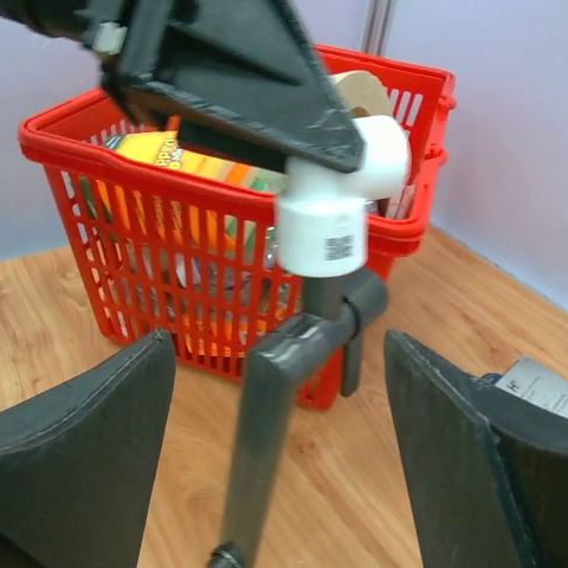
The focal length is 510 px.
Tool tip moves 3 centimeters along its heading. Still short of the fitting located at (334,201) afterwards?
Yes.
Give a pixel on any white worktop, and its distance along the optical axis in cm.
The camera can't see the white worktop from here.
